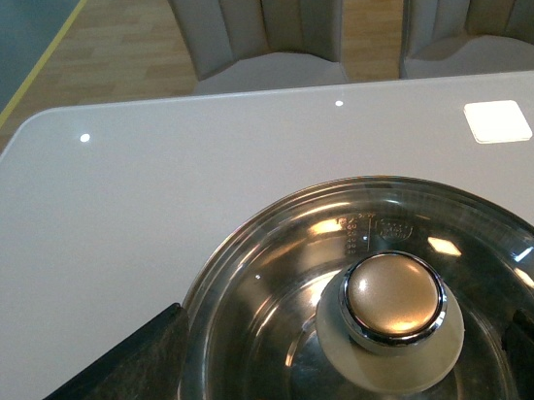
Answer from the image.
Figure out the distance from the fingertips to the pot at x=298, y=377.
A) 71 cm
B) 22 cm
C) 40 cm
Answer: B)
